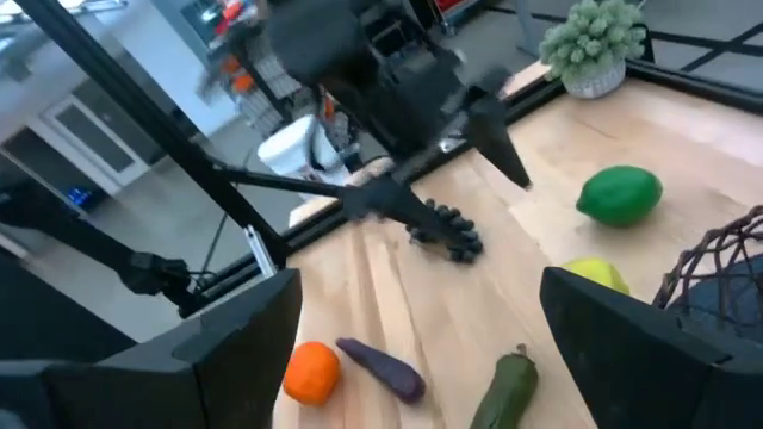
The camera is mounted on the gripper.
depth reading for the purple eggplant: 433 millimeters
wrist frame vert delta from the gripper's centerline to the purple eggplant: 256 millimeters down
